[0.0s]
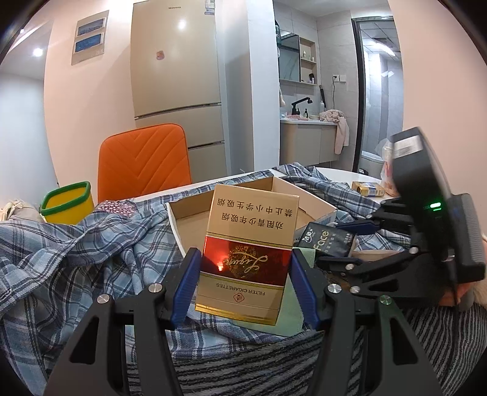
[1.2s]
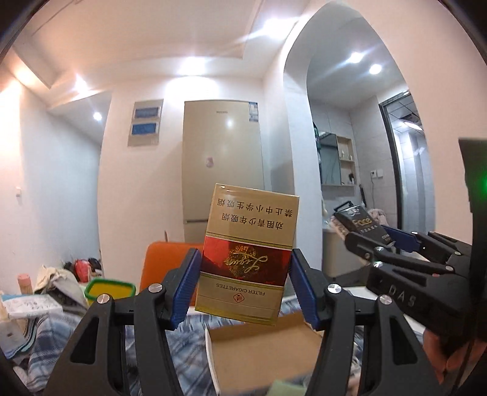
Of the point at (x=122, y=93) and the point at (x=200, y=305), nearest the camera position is the point at (x=200, y=305).
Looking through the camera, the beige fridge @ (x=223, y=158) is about 1.14 m away.
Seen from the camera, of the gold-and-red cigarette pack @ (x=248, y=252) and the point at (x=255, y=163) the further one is the point at (x=255, y=163).
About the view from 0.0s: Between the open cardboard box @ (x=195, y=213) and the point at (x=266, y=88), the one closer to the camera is the open cardboard box @ (x=195, y=213).
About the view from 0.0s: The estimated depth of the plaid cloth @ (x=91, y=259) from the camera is 0.17 m.
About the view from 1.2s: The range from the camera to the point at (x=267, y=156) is 1.76 m.
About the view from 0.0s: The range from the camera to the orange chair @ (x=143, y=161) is 0.51 m.
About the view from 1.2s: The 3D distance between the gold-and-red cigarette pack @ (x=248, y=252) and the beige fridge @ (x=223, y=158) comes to 1.08 m.
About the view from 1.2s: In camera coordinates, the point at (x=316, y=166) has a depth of 1.37 m.
